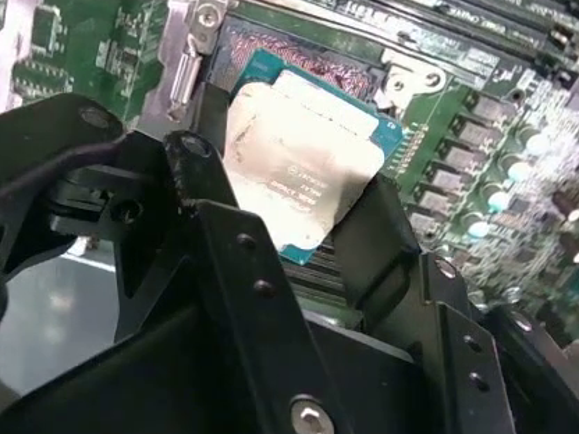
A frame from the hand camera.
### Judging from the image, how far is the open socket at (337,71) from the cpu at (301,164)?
approx. 6.1cm

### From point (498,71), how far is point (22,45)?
approx. 15.7cm

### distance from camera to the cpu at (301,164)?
approx. 14.7cm

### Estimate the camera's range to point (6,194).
approx. 7.8cm

